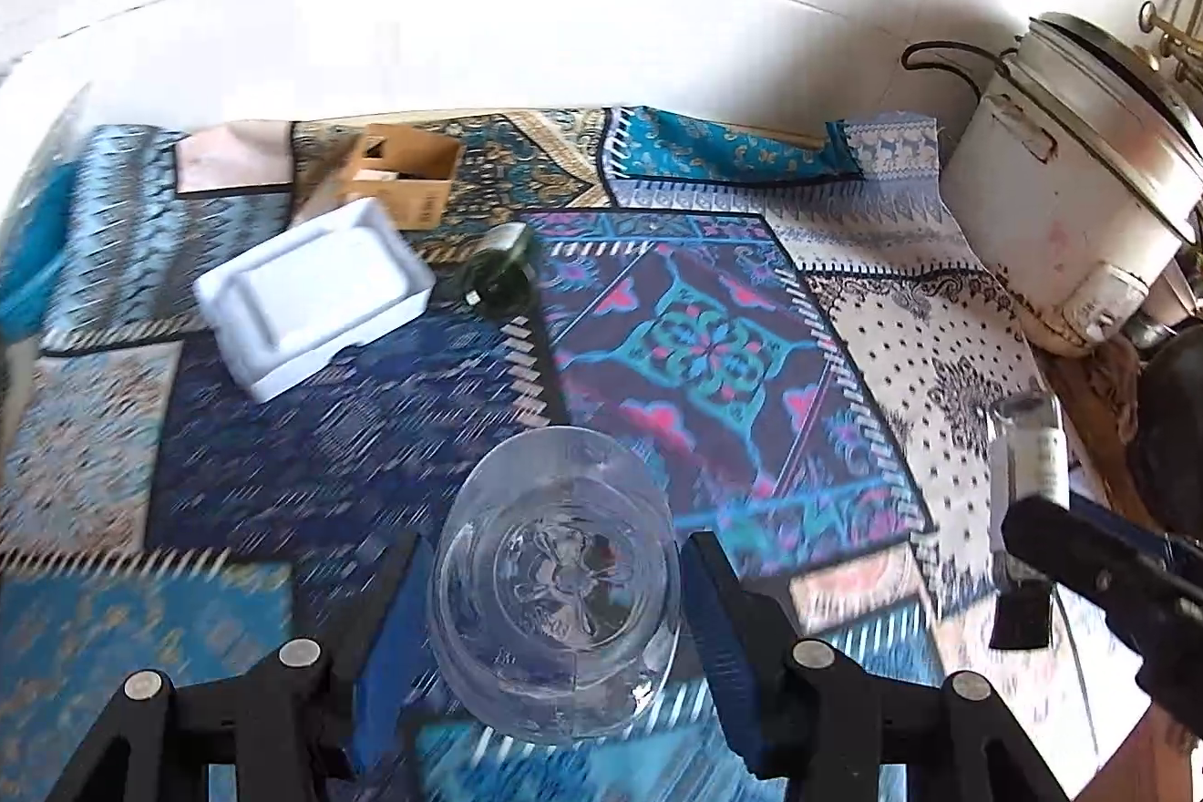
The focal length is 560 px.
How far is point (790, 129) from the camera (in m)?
0.431
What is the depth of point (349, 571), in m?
0.222
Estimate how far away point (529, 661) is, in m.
0.093
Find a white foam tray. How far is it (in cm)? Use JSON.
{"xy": [336, 280], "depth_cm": 27.1}
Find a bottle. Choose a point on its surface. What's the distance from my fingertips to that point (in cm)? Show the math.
Where the fingertips would meet: at (557, 551), depth ≈ 13.1 cm
Bottle: at (498, 280), depth ≈ 28.0 cm
Forward = object depth - fingertip depth = 28.0 - 13.1 = 14.9 cm
Right of the fingertips ≈ -3.0 cm
Down from the fingertips ≈ -9.8 cm
Straight-line distance = sqrt(forward^2 + right^2 + down^2) = sqrt(14.9^2 + (-3.0)^2 + (-9.8)^2) = 18.1 cm
